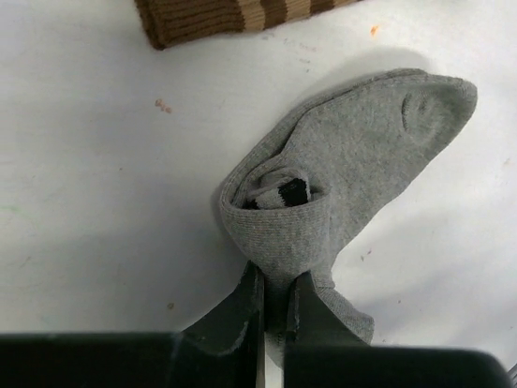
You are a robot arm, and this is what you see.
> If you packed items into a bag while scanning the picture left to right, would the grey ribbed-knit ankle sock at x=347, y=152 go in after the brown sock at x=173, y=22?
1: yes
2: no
1
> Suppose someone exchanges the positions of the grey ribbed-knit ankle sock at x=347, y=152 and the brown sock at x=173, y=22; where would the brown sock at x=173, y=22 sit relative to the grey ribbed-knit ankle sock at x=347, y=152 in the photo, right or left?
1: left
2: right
2
